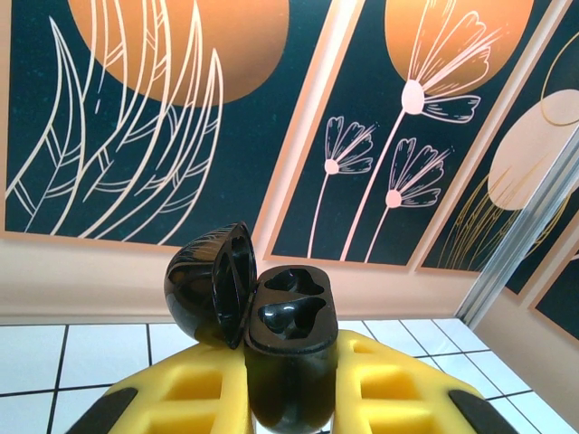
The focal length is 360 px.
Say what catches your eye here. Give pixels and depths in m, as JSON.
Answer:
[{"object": "black charging case", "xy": [289, 348], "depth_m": 0.069}]

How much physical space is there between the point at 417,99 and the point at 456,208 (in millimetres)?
261

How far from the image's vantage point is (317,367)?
70 mm

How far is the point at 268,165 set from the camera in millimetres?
504

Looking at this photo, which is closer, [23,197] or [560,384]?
[23,197]

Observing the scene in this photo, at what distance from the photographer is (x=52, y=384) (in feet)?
1.29

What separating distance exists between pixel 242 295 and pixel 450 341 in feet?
2.56

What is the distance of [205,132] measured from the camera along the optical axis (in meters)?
0.45

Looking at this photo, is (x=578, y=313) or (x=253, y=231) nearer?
(x=253, y=231)

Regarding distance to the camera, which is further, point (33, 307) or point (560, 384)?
point (560, 384)

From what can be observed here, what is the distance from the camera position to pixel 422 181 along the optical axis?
62.8cm

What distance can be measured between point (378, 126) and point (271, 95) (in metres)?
0.18

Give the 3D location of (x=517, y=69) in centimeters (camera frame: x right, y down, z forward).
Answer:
(37.8, -24.7, 58.3)

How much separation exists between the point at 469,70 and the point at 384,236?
30.3cm

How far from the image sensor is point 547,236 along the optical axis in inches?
30.19

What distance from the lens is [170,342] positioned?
0.50 meters

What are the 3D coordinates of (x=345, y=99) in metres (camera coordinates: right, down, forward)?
(0.080, -0.167, 0.497)

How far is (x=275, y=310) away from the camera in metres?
0.09
